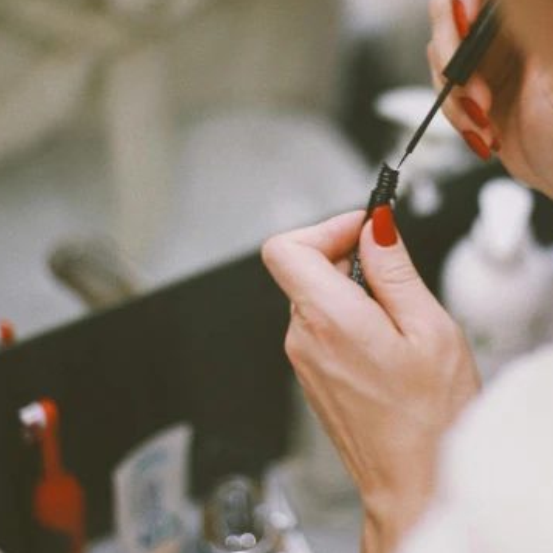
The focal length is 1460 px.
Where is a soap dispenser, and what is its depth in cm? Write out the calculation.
Location: (498, 278)
Opposite edges: (487, 380), (504, 180)
Size in the image = √((504 - 487)² + (380 - 180)²) = 201 px
True size ≈ 15.0 cm
Depth = focal length · true size / size in the image = 1460 · 15.0 / 201 = 109.0 cm
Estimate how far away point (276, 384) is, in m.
1.147
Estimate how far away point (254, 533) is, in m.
1.079
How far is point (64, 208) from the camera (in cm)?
98.6
